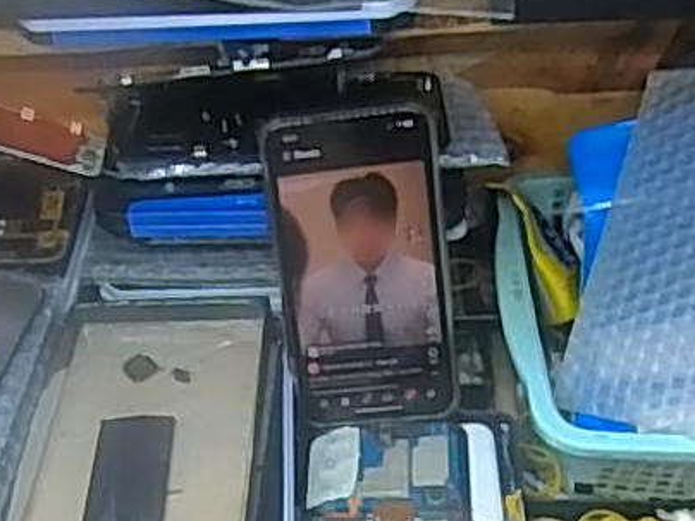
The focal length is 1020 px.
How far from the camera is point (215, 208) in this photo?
1.567 ft

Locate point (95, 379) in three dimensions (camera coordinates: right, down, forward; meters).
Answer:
(-0.115, 0.054, 0.457)

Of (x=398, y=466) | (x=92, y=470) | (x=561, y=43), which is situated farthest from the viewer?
(x=561, y=43)

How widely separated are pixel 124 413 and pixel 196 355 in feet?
0.15

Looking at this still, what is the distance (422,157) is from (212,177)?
95 millimetres

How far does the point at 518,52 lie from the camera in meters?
0.52

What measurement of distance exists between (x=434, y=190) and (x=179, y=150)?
11.6cm

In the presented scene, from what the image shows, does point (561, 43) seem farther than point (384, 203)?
Yes

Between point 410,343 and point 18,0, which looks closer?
point 18,0

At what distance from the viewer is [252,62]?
453 millimetres

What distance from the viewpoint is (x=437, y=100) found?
19.42 inches

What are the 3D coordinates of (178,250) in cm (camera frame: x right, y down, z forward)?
(-8.4, -0.5, 49.9)

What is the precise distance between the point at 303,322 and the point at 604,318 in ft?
0.44

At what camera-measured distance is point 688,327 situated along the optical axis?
442 millimetres

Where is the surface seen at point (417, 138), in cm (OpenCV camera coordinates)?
(2.9, -5.3, 44.3)

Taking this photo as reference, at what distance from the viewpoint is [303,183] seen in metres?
0.45

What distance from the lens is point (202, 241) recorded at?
0.50 metres

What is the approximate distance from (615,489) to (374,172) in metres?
0.18

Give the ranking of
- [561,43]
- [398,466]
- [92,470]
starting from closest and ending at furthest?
[92,470] < [398,466] < [561,43]

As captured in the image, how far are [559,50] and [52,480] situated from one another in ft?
1.05

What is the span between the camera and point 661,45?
0.52 meters

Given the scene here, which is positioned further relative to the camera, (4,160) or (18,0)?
(4,160)

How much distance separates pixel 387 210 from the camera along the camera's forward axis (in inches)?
17.90
